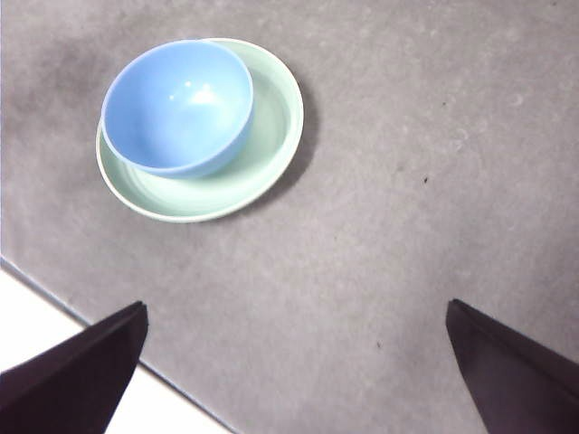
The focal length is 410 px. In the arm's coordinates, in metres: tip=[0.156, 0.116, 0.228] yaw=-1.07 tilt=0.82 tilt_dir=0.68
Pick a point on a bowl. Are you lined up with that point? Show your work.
Bowl: pixel (178, 106)
Where the gripper would land if lowered straight down: (346, 370)
Offset right in the picture ≈ -0.152 m
Offset up in the picture ≈ 0.241 m
Picture right, in the arm's axes = (cos(yaw), sin(yaw)) = (cos(-1.07), sin(-1.07)) = (0.480, -0.877)
Picture up, in the arm's axes = (-sin(yaw), cos(yaw)) = (0.877, 0.480)
Move = offset right * picture right + offset up * picture up = -0.152 * (0.480, -0.877) + 0.241 * (0.877, 0.480) = (0.138, 0.249) m
Goal = tip + move = (0.156, 0.116) + (0.138, 0.249) = (0.294, 0.365) m
Distance to move = sqrt(0.138^2 + 0.249^2) = 0.285 m
Lined up (within 0.02 m)? 0.285 >= 0.02, so no
